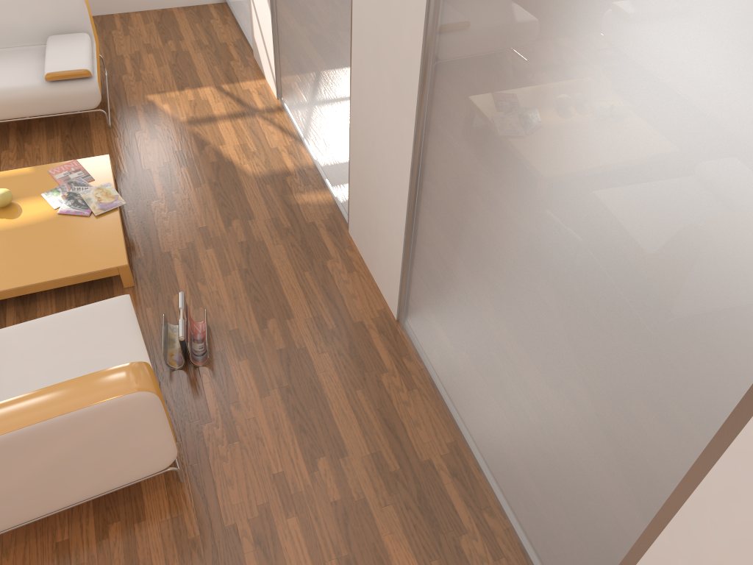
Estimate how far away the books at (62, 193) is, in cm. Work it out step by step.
Edge pixels: (48, 202), (84, 178)
Actual size ≈ 23.7 cm
Size in the image = √((84 − 48)² + (202 − 178)²) = 43 px
Focal length ≈ 650 px
Depth = focal length × actual size ÷ size in the image = 650 × 23.7 ÷ 43 = 358.3 cm
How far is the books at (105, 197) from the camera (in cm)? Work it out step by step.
Edge pixels: (79, 193), (125, 202)
Actual size ≈ 25.1 cm
Size in the image = √((125 − 79)² + (202 − 193)²) = 47 px
Depth = focal length × actual size ÷ size in the image = 650 × 25.1 ÷ 47 = 347.1 cm
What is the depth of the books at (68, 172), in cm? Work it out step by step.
Edge pixels: (48, 170), (94, 180)
Actual size ≈ 26.6 cm
Size in the image = √((94 − 48)² + (180 − 170)²) = 47 px
Depth = focal length × actual size ÷ size in the image = 650 × 26.6 ÷ 47 = 367.9 cm
